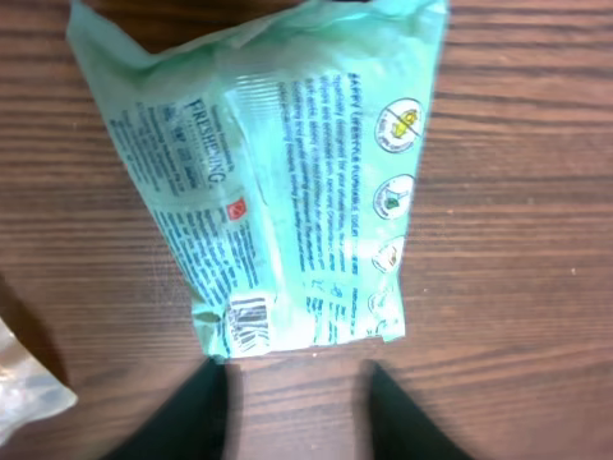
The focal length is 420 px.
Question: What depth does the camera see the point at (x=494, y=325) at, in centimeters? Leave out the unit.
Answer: 18.5

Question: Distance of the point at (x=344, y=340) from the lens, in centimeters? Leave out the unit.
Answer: 14.7

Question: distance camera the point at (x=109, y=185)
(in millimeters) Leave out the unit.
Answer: 127

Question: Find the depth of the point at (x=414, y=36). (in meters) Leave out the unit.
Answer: 0.088

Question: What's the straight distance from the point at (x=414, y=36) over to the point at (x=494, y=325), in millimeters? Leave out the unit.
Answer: 141

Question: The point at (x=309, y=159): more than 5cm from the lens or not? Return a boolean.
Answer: True

